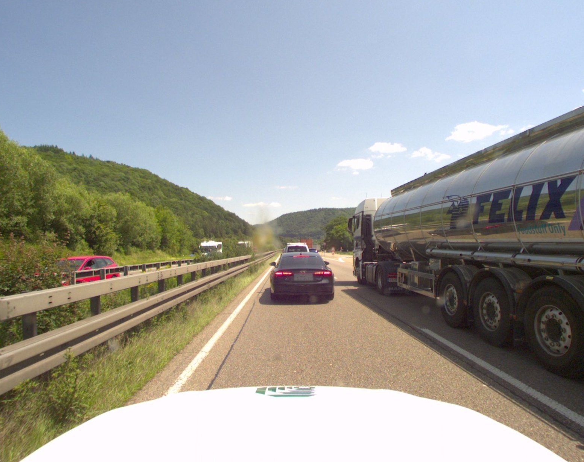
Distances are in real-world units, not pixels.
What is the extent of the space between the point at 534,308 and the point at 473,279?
4.90ft

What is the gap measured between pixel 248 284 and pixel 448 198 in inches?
389

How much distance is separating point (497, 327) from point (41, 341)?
5982mm

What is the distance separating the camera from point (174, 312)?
7.00 m

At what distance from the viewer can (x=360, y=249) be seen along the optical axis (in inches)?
600

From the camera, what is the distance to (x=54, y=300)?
3754 millimetres

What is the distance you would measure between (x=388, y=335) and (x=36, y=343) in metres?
5.23

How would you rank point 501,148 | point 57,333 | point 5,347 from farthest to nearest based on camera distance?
point 501,148
point 57,333
point 5,347

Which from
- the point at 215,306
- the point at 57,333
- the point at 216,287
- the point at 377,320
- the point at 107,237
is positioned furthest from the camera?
the point at 107,237

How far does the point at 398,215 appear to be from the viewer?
10672 mm

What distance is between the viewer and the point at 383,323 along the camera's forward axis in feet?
24.0

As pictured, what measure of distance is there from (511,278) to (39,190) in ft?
138

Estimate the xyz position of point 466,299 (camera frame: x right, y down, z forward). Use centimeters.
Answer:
(303, 119, 641)

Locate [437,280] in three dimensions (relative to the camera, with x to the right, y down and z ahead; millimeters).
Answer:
(3027, 1022, 7679)

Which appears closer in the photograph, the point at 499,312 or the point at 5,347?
the point at 5,347

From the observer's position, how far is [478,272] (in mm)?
6483

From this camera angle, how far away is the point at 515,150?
6.36 m

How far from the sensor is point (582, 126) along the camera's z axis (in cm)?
484

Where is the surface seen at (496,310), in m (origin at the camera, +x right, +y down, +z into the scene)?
(3.10, 1.20, 5.60)

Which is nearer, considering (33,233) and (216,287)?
(216,287)

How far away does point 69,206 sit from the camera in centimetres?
4239

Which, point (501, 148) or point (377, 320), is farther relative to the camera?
point (377, 320)

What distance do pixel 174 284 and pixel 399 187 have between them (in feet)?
25.6
